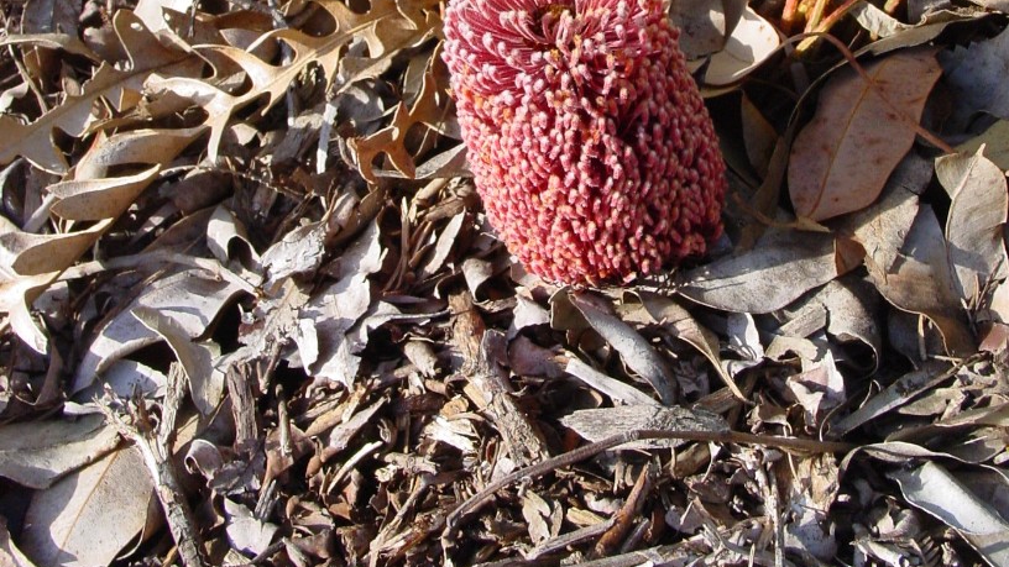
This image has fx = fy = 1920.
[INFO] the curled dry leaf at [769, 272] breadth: 2.1 cm
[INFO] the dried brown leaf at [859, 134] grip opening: 3.0 cm
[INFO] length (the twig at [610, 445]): 12.6 cm
